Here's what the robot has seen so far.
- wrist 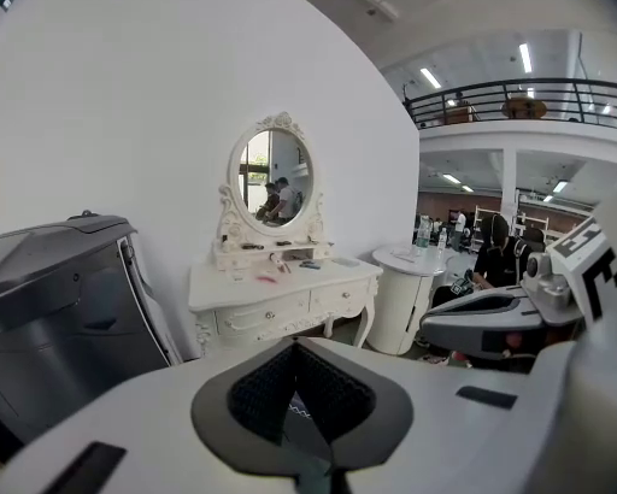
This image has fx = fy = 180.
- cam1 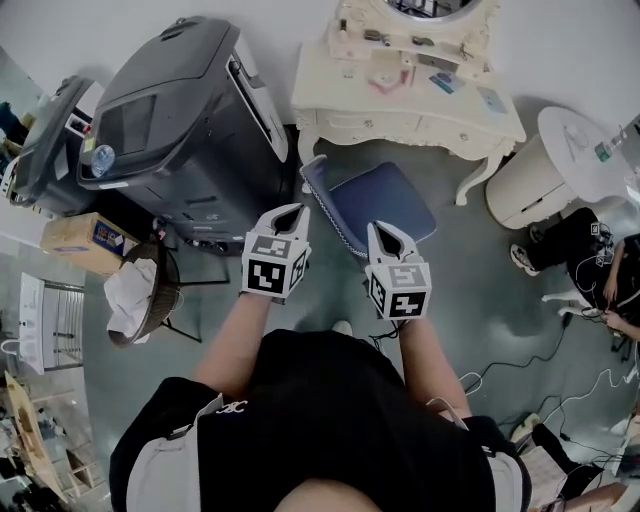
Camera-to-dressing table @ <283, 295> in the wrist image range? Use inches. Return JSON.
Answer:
{"answer_in": 27.7}
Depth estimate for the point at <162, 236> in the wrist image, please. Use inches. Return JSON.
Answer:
{"answer_in": 28.3}
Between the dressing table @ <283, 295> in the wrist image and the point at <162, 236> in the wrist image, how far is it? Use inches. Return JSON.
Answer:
{"answer_in": 25.7}
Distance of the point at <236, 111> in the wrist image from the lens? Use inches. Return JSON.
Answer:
{"answer_in": 30.7}
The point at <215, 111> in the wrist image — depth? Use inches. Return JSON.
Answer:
{"answer_in": 28.4}
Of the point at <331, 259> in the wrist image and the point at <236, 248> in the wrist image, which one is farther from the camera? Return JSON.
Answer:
{"answer": "point at <331, 259> in the wrist image"}
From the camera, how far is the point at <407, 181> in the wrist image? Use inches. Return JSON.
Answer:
{"answer_in": 69.8}
